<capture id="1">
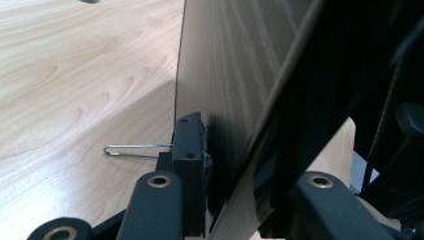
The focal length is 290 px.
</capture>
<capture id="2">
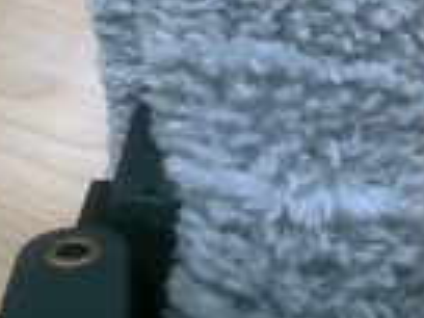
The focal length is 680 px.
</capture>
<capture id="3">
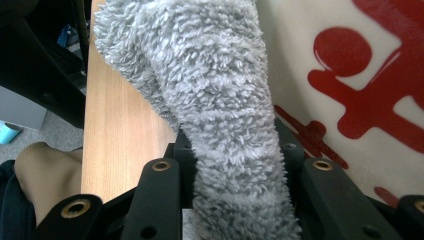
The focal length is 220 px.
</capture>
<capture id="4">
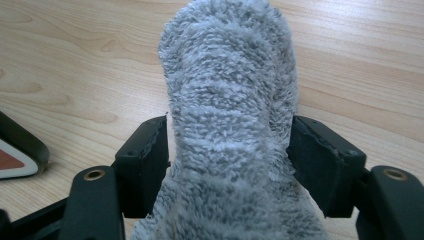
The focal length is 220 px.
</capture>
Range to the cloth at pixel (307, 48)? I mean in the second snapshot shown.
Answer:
The cloth at pixel (307, 48) sits about 2.7 inches away.
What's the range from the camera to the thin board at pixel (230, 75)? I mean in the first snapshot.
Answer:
Roughly 3.4 inches.
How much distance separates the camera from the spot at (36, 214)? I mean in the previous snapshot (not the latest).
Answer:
Approximately 7.6 inches.
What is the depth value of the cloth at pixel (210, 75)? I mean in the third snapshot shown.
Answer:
That's 2.9 inches.
